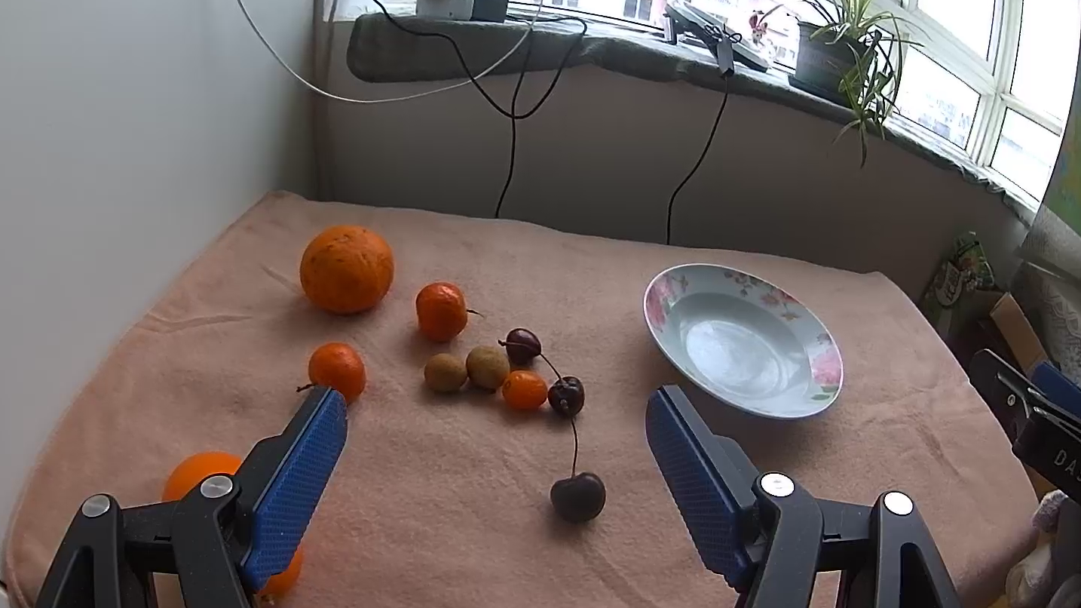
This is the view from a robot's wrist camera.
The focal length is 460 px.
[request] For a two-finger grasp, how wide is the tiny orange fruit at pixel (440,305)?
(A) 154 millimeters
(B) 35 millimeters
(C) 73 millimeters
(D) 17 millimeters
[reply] B
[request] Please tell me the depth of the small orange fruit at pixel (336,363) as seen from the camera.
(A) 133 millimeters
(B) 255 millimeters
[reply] B
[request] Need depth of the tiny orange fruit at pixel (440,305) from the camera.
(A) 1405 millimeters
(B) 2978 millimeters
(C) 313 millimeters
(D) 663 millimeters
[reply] C
